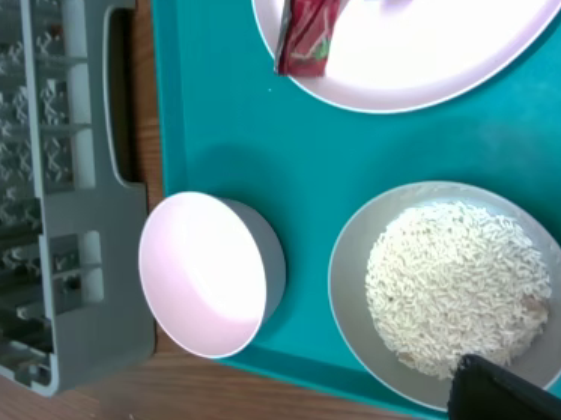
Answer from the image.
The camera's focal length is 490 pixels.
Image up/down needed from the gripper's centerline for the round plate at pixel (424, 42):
up
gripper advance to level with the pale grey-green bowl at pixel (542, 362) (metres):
0.114
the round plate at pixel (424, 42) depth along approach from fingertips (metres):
0.217
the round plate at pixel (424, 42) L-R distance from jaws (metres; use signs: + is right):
+0.117
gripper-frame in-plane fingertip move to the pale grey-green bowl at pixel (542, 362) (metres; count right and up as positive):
[+0.161, -0.100]
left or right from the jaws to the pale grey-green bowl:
right
